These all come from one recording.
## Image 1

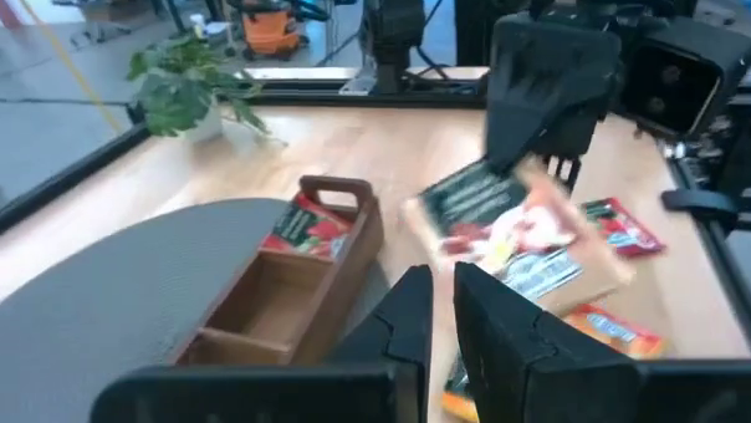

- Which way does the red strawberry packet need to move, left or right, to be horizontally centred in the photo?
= left
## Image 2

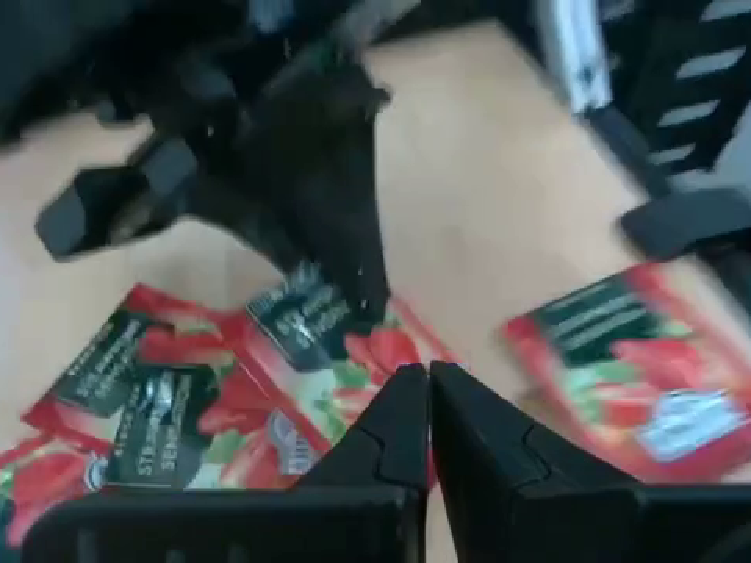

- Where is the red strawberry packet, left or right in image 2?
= right
